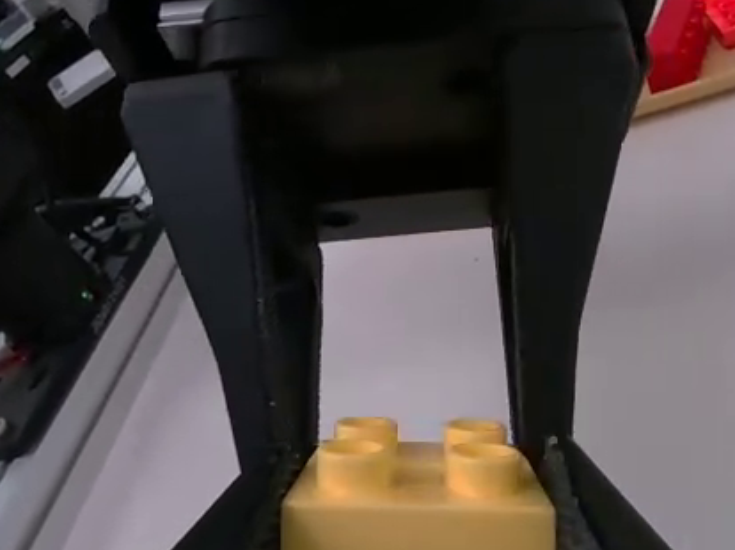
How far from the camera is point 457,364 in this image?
32.5 cm

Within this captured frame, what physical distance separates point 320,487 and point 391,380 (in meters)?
0.257

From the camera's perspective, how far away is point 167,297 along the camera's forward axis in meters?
0.480

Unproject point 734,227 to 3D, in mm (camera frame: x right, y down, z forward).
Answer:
(164, -21, 300)

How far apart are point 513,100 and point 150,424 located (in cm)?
35.5

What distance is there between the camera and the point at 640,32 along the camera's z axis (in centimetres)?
12.2

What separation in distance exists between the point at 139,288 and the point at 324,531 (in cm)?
40.5

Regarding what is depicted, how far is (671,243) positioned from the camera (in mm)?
311

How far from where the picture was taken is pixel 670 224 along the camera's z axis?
31.9 centimetres

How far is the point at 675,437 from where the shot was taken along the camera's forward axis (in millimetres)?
249

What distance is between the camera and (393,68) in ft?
0.374

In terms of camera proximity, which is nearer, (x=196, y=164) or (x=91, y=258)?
(x=196, y=164)

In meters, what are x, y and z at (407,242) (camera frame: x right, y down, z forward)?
(0.024, -0.020, 0.411)

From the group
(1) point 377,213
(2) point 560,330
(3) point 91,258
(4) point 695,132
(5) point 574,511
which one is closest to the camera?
(5) point 574,511

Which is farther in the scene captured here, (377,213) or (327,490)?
(377,213)

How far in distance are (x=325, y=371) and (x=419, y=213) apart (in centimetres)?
22.4

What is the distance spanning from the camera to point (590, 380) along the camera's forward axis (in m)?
0.283

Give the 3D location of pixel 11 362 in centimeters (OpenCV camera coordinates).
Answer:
(-21.2, 5.2, 43.1)

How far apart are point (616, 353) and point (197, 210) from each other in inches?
8.79

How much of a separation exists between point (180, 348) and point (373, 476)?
1.258 ft

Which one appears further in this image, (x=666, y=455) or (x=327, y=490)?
(x=666, y=455)

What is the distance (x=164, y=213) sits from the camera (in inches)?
4.31

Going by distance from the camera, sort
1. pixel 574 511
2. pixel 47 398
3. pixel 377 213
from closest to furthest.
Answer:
pixel 574 511
pixel 377 213
pixel 47 398
